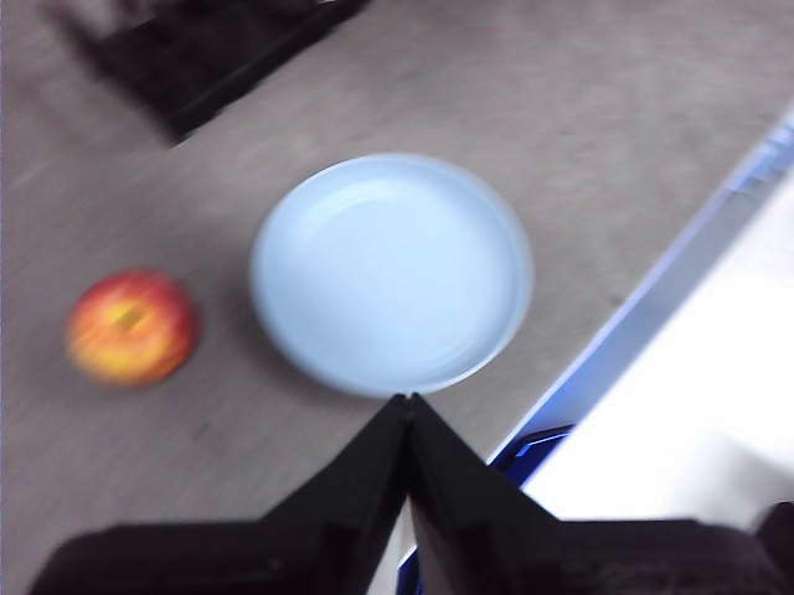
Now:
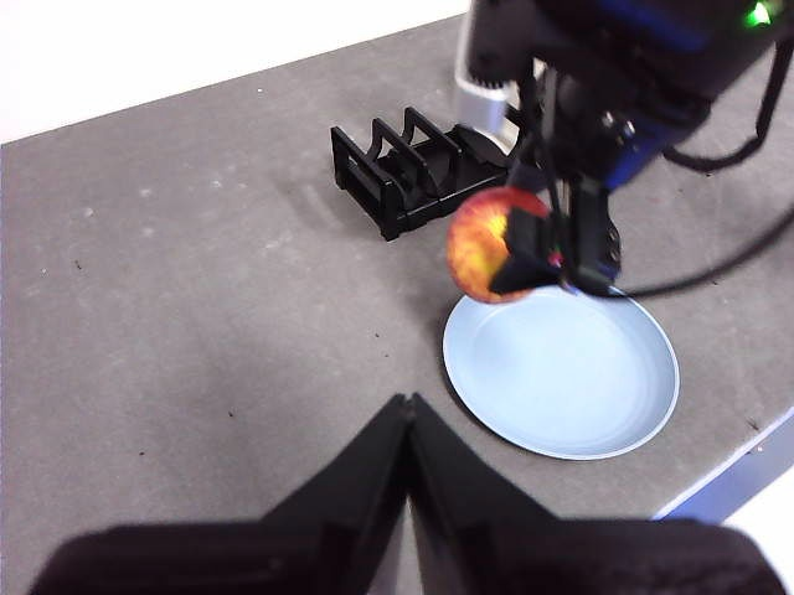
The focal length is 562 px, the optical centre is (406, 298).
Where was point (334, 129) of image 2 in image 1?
[55, 2]
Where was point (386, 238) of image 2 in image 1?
[173, 142]
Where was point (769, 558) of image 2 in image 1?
[635, 448]
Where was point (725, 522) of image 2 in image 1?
[588, 418]
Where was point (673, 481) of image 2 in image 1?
[533, 385]
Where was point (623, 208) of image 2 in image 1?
[461, 50]
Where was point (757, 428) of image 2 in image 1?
[619, 302]
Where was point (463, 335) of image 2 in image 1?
[285, 264]
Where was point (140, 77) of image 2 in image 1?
out of view
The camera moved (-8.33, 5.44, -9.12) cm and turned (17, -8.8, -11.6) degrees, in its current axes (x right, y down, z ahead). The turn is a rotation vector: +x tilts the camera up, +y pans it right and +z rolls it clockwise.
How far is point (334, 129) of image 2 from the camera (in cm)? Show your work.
In image 1: (55, 2)
Lens distortion: small
Corrected for the turn = (55, 2) rotated by (-17, 8.8, 11.6) degrees = (233, 159)
Shift in x = 233 − 334 = -101 px
Pixels from centre = 233 − 406 = -173 px
Depth = (focal length × move right − pixels from centre × move ahead) ÷ shift = (562 × (-8.33) − (-173) × (-9.12)) ÷ (-101) = (-4681.46 − 1577.76) ÷ (-101) = -6259.22 ÷ (-101) = 62.0 cm
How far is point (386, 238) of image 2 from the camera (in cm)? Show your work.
In image 1: (173, 142)
Lens distortion: small
Corrected for the turn = (173, 142) rotated by (-17, 8.8, 11.6) degrees = (293, 284)
Shift in x = 293 − 386 = -93 px
Pixels from centre = 293 − 406 = -113 px
Depth = (focal length × move right − pixels from centre × move ahead) ÷ shift = (562 × (-8.33) − (-113) × (-9.12)) ÷ (-93) = (-4681.46 − 1030.56) ÷ (-93) = -5712.02 ÷ (-93) = 61.4 cm
